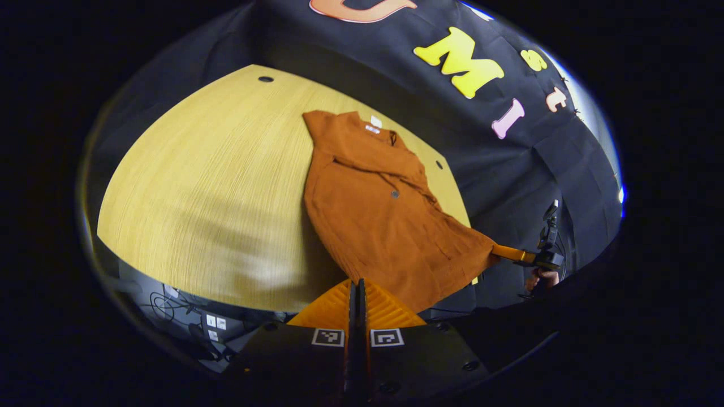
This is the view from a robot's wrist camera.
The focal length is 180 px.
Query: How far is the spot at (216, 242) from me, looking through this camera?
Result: 180 mm
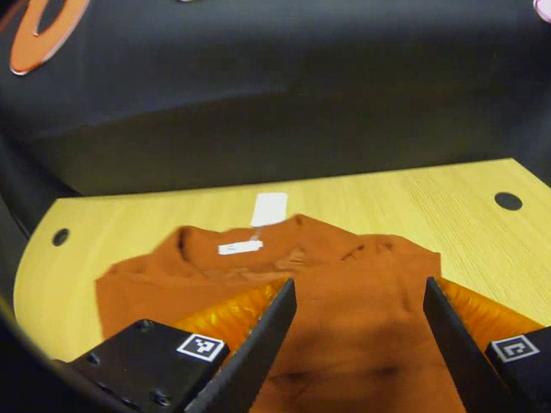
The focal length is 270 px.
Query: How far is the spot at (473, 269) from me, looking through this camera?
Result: 269 mm
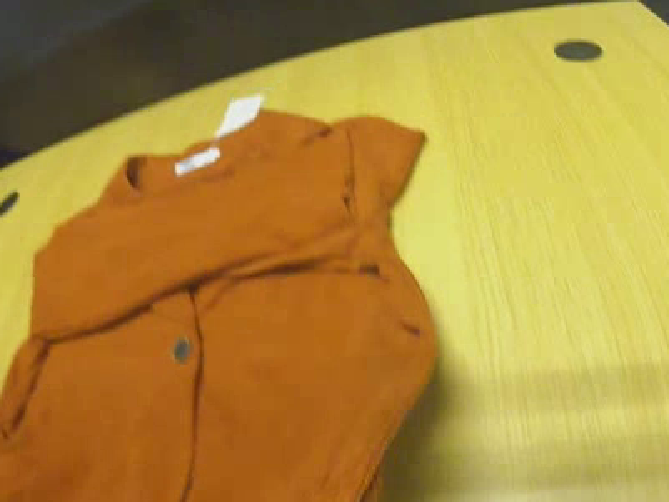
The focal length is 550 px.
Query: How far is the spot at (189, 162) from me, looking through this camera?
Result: 597 mm
